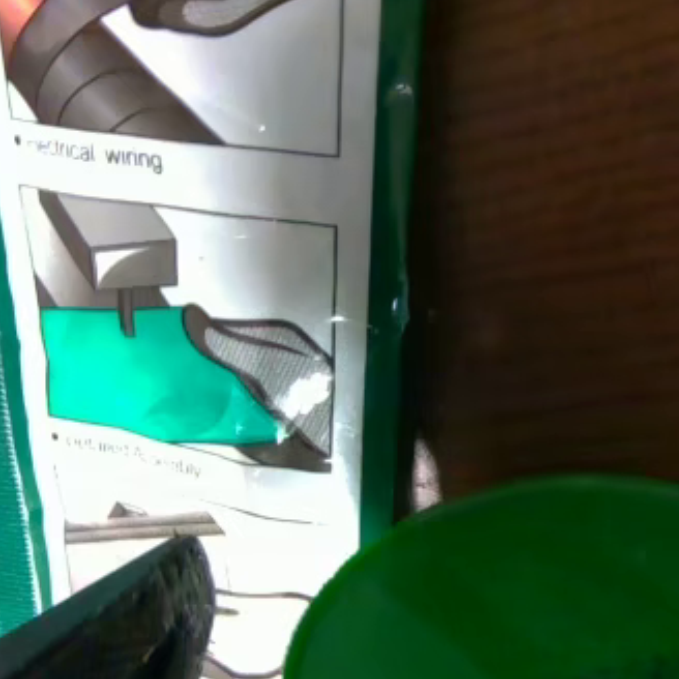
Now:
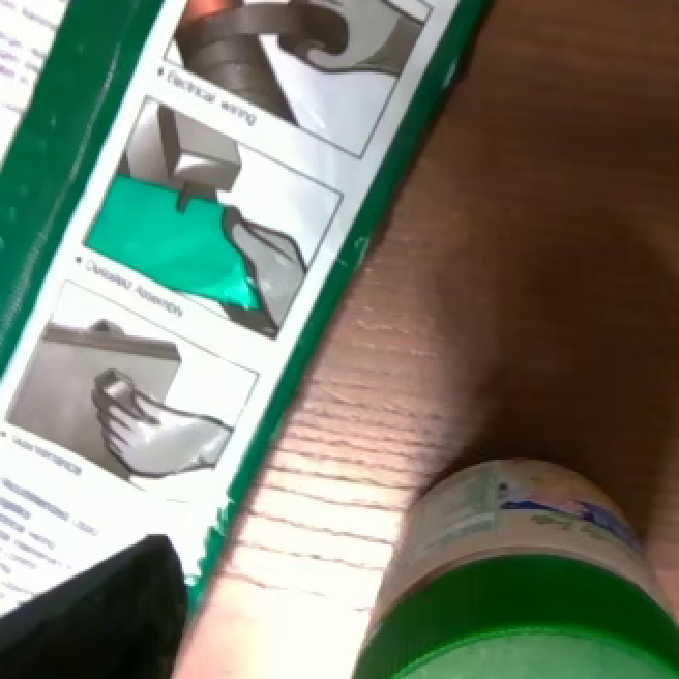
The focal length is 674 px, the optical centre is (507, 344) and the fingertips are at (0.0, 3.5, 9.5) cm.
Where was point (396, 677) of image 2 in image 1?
out of view
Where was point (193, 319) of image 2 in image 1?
[215, 476]
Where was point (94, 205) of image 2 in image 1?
[38, 360]
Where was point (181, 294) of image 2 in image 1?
[187, 447]
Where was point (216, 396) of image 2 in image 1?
[281, 565]
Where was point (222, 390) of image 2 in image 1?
[285, 555]
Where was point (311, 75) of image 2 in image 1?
[205, 50]
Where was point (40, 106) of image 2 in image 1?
out of view
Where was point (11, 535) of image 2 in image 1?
out of view
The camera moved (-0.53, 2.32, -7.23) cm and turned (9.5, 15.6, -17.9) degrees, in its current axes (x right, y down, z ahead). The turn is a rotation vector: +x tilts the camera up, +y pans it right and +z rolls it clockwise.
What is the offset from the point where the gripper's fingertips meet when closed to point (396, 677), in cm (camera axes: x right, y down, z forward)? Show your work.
Match in image 1: out of view, so can't triangulate
Estimated depth ~ 10.0 cm
Right of the camera = (x - centre x) * depth / focal length = (396 - 507) * 10.0 / 674 = -1.6 cm
Down from the camera = (y - centre y) * depth / focal length = (677 - 344) * 10.0 / 674 = 4.9 cm
From the fingertips = (right, down, depth) - fingertips = (-1.6, 4.9, 10.0) - (0.0, 3.5, 9.5) = (-1.6, 1.4, 0.5) cm
Is that point where the fingertips would close? maybe
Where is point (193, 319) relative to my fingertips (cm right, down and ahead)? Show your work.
Match in image 1: (215, 476)
Lens distortion: small
Without the rotation = (215, 476) rotated by (-9.5, -15.6, 17.9) degrees = (-111, 479)
Parallax in x = -111 - 193 = -304 px
Pixels from centre = -111 - 507 = -618 px
Depth = (focal length * move right - pixels from centre * move ahead) / parallax = (674 * (-0.53) - (-618) * (-7.23)) / (-304) = (-357.22 - 4468.14) / (-304) = -4825.36 / (-304) = 15.9 cm
Right of the camera = (x - centre x) * depth / focal length = (193 - 507) * 15.9 / 674 = -7.4 cm
Down from the camera = (y - centre y) * depth / focal length = (319 - 344) * 15.9 / 674 = -0.6 cm
From the fingertips = (right, down, depth) - fingertips = (-7.4, -0.6, 15.9) - (0.0, 3.5, 9.5) = (-7.4, -4.1, 6.4) cm
Is that point where the fingertips would close? no
